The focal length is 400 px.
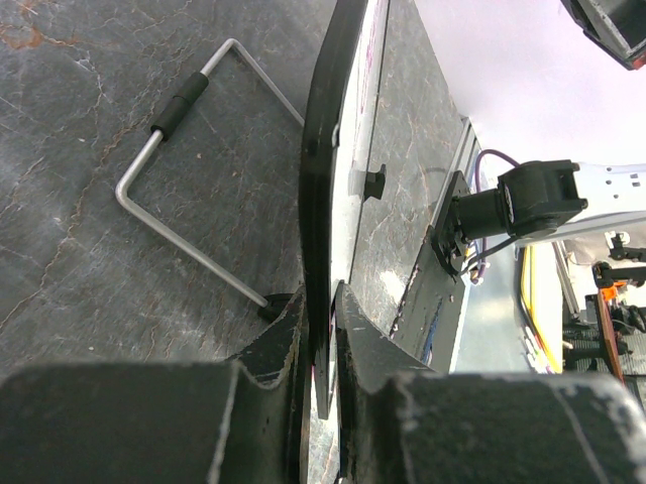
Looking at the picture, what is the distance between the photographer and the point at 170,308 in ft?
0.639

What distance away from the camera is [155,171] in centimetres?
20.4

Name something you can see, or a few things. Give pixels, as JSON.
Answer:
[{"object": "bent metal wire stand", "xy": [182, 106]}]

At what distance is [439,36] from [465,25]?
45mm

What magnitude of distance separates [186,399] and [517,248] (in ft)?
3.108

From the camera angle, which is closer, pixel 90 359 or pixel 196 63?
pixel 90 359

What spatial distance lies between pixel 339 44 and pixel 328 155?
24 millimetres

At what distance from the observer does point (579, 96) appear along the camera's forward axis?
2.224ft

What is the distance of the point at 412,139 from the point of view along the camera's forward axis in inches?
20.04

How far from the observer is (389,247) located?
1.299 feet

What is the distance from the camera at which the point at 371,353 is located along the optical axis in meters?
0.092

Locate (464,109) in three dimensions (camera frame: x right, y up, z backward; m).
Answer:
(0.259, 0.256, -0.754)

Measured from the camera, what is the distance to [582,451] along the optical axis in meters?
0.031

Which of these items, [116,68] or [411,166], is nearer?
[116,68]

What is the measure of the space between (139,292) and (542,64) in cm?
73.1

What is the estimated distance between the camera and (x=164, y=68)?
0.221 m

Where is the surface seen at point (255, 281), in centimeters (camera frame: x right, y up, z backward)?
(-4.5, -2.4, -24.4)

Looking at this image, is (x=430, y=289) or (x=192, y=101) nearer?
(x=192, y=101)
